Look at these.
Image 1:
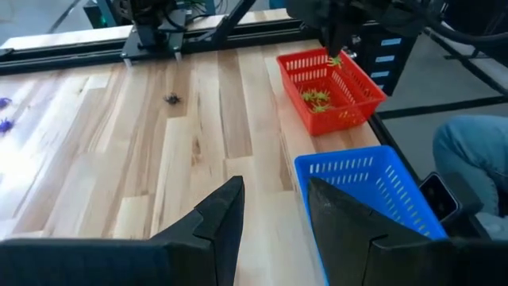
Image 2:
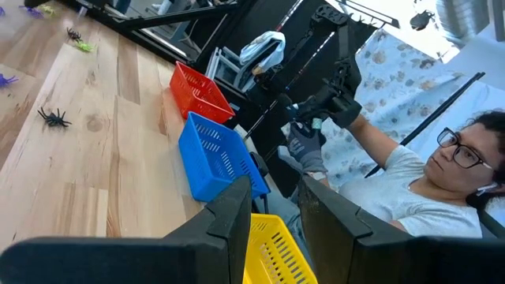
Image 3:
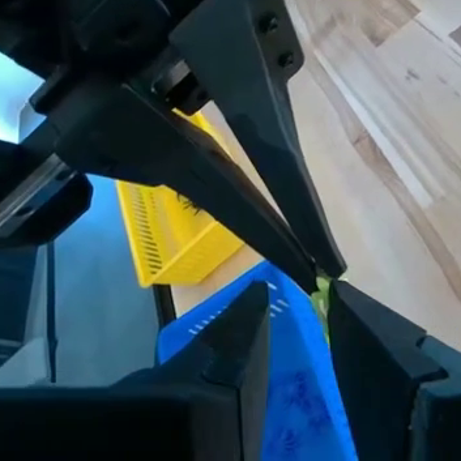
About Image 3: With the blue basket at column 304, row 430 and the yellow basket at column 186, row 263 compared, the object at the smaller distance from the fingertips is the blue basket.
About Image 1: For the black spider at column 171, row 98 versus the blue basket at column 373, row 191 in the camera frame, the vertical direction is up.
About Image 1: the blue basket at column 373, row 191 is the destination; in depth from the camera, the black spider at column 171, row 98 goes closer
